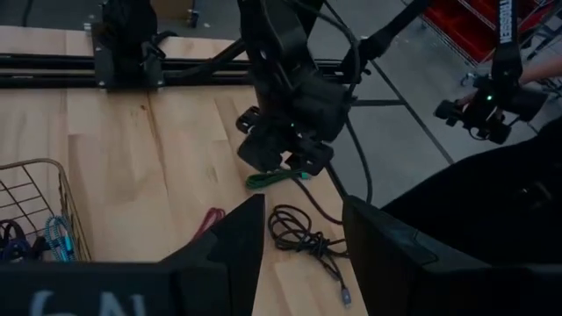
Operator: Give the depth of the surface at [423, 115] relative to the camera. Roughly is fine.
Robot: 105 inches.
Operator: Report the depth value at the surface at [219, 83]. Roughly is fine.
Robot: 27 inches.
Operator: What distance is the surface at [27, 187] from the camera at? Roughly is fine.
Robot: 17 inches.
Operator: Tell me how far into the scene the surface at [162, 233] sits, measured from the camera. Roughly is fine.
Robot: 18 inches.
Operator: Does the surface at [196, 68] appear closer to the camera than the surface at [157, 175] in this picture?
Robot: No.
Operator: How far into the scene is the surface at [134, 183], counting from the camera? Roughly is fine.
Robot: 19 inches.
